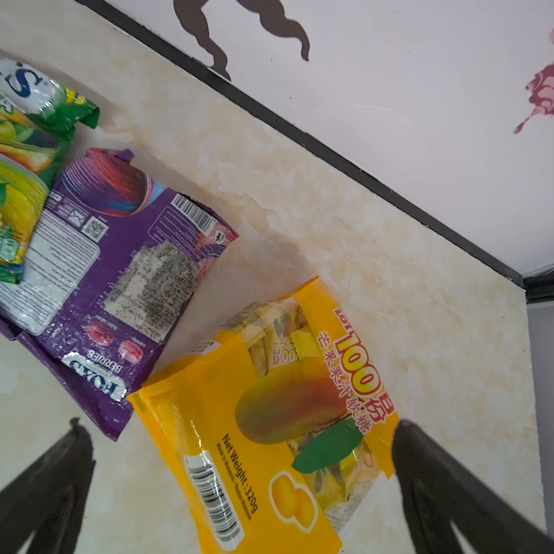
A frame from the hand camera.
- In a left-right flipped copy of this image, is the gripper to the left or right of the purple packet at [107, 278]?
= left
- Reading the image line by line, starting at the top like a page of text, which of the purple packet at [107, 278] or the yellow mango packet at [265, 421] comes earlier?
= the purple packet
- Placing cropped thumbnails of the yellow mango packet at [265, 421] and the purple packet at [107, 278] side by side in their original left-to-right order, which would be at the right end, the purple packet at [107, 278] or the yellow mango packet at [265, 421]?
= the yellow mango packet
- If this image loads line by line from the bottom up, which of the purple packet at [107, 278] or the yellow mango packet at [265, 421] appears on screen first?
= the yellow mango packet
